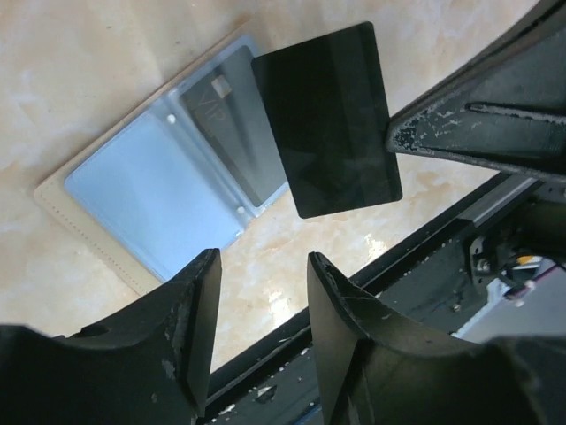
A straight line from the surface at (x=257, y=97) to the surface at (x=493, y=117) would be 5 in long.
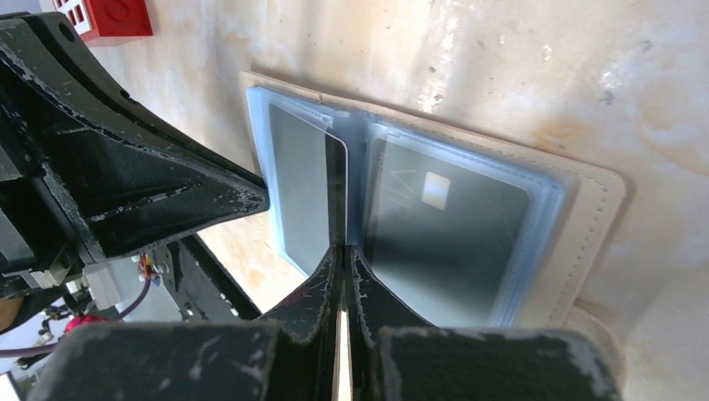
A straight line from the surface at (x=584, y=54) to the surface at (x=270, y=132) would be 5 in long.
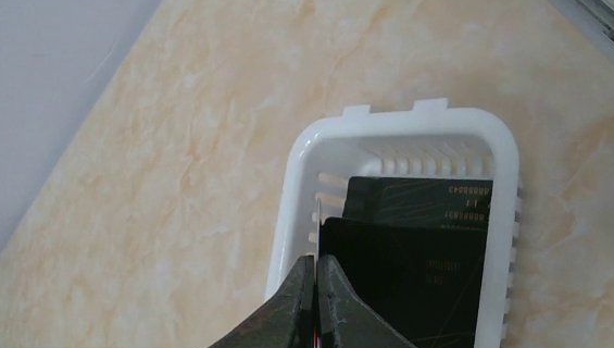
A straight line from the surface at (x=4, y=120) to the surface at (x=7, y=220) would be 6 in long.
